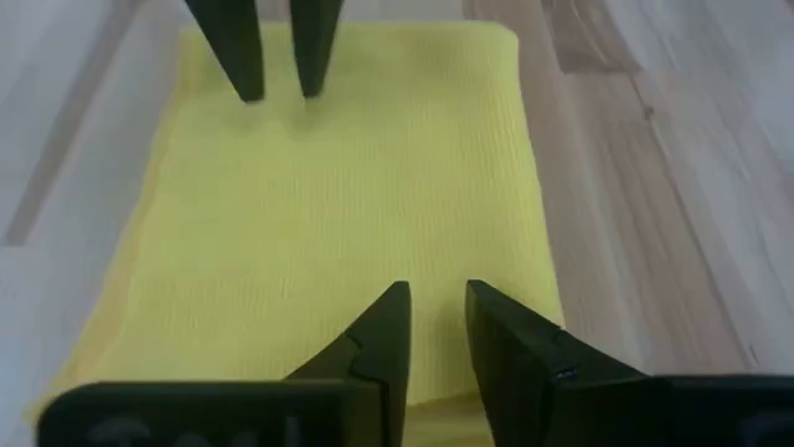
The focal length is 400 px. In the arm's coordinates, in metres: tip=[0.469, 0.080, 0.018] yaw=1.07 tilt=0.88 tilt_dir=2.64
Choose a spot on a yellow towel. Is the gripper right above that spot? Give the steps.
Yellow towel: pixel (356, 190)
Where the gripper would land: (431, 308)
Offset right in the picture ≈ -0.024 m
Offset up in the picture ≈ 0.042 m
Picture right, in the arm's axes = (cos(yaw), sin(yaw)) = (cos(1.07), sin(1.07)) = (0.480, 0.877)
Picture up, in the arm's axes = (-sin(yaw), cos(yaw)) = (-0.877, 0.480)
Move = offset right × picture right + offset up × picture up = -0.024 × (0.480, 0.877) + 0.042 × (-0.877, 0.480) = (-0.048, -0.001) m
Goal = tip + move = (0.469, 0.080) + (-0.048, -0.001) = (0.421, 0.079) m
Length of the move = √((-0.048)² + (-0.001)²) = 0.048 m
Lined up (within 0.02 m)? 0.048 ≥ 0.02, so no
